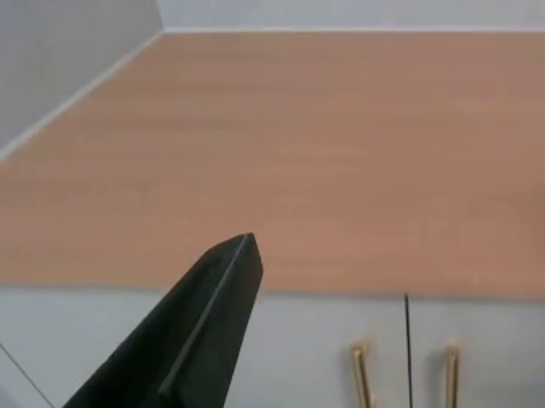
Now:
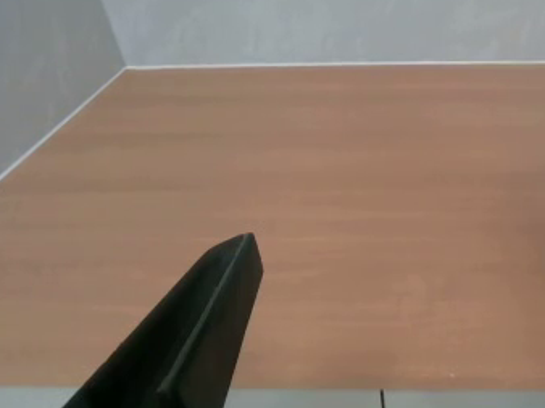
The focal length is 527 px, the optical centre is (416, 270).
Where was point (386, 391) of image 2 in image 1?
[410, 299]
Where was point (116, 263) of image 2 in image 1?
[159, 188]
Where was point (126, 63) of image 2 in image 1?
[164, 26]
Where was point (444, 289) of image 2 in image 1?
[466, 213]
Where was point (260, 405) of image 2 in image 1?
[288, 314]
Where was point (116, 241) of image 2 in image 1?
[159, 170]
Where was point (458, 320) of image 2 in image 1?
[480, 238]
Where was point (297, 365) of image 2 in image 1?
[328, 270]
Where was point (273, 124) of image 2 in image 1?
[305, 79]
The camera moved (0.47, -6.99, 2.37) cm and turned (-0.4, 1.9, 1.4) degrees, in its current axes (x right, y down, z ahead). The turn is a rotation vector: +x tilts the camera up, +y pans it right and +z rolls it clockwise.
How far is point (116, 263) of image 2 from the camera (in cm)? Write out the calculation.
Same point in image 1: (159, 188)
Lens distortion: small
With the camera's turn undone = (159, 188) rotated by (0.4, -1.9, -1.4) degrees = (135, 189)
Parallax in y = 189 - 263 = -74 px
Pixels from centre = 189 - 270 = -81 px
Depth = (focal length * move down - pixels from centre * move ahead) / parallax = (527 * (-6.99) - (-81) * 2.37) / (-74) = (-3683.73 - (-191.97)) / (-74) = -3491.76 / (-74) = 47.2 cm
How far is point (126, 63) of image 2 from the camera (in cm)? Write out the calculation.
Same point in image 1: (164, 26)
Lens distortion: small
With the camera's turn undone = (164, 26) rotated by (0.4, -1.9, -1.4) degrees = (135, 24)
Parallax in y = 24 - 63 = -39 px
Pixels from centre = 24 - 270 = -246 px
Depth = (focal length * move down - pixels from centre * move ahead) / parallax = (527 * (-6.99) - (-246) * 2.37) / (-39) = (-3683.73 - (-583.02)) / (-39) = -3100.71 / (-39) = 79.5 cm
